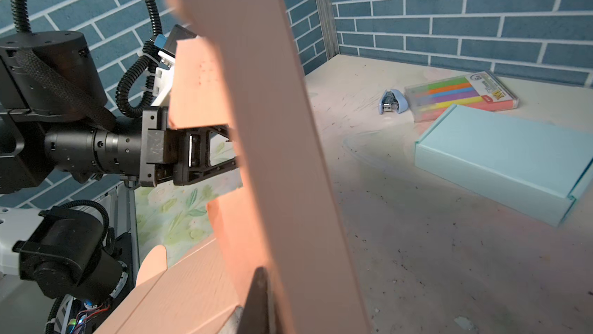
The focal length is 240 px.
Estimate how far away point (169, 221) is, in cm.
47.0
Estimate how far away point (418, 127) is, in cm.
42.2
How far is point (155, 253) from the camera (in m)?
0.262
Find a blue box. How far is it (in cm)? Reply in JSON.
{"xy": [516, 160], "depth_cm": 27.5}
